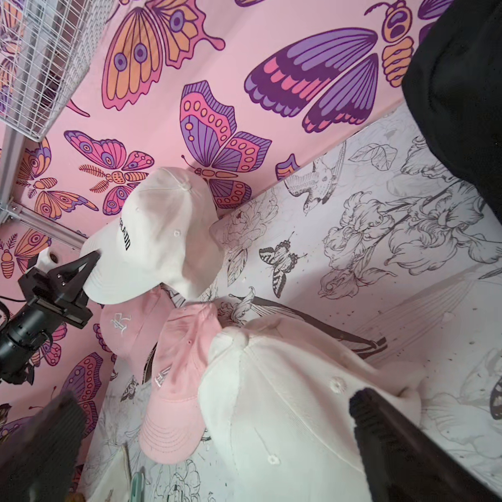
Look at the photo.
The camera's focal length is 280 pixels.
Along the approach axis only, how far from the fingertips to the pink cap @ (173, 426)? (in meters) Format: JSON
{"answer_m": 0.181}
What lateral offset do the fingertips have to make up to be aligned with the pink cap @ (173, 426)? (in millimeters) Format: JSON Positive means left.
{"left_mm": 59}
